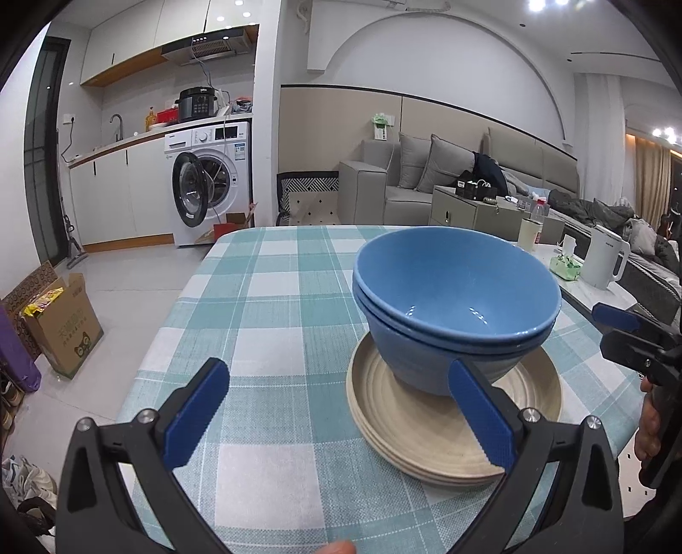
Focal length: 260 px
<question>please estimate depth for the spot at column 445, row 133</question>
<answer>about 198.7 centimetres</answer>
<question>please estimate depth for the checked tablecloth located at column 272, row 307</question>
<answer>about 33.6 centimetres</answer>
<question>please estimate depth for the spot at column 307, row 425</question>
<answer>about 19.0 centimetres</answer>
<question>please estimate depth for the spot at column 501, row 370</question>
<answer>about 13.2 centimetres</answer>
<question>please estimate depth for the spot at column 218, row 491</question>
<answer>about 12.8 centimetres</answer>
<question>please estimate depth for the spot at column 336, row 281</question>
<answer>about 40.6 centimetres</answer>
